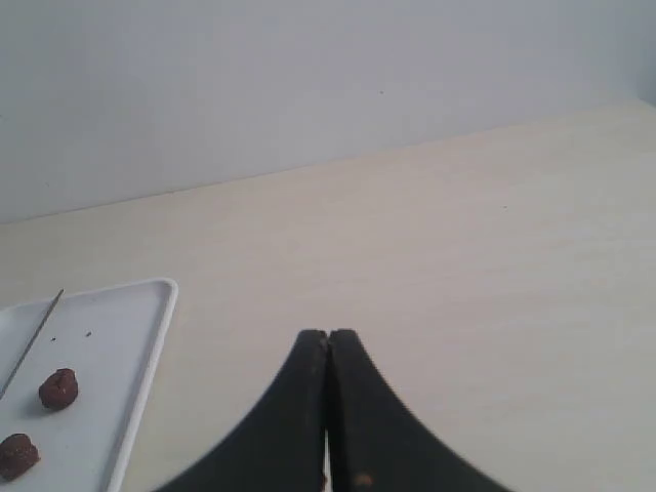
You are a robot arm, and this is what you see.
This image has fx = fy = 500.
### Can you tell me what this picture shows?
A black gripper reaches over a pale, mostly bare tabletop, with a white tray at the left holding two dark reddish lumps and a thin stick-like item.

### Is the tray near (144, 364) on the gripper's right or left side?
Aligning the TCP with the tray near (144, 364) requires a shift to the left.

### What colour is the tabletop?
The tabletop is a pale beige, like light wood.

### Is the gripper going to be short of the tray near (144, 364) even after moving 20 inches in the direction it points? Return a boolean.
false

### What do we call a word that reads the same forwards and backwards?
A palindrome

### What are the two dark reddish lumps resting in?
A shallow white tray

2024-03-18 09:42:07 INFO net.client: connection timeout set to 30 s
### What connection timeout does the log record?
30 s

